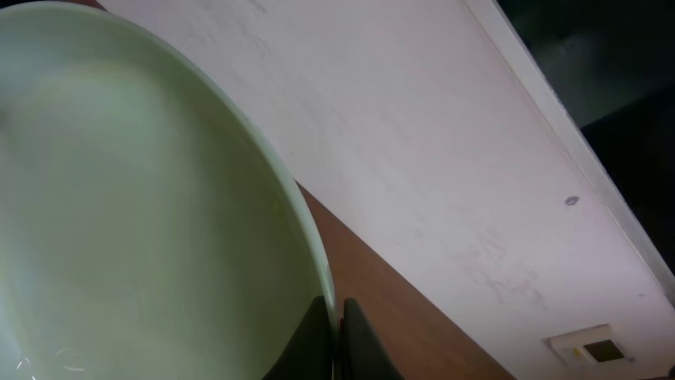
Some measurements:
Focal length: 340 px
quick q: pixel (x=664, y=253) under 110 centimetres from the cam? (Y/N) Y
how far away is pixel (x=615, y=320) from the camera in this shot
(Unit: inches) 26.4 inches
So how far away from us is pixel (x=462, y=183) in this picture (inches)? 21.7 inches
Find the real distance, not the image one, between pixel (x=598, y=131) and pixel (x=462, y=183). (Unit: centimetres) 19.2 centimetres
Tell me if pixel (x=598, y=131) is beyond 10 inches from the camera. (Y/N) Y
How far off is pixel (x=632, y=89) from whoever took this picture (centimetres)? 43.0 centimetres
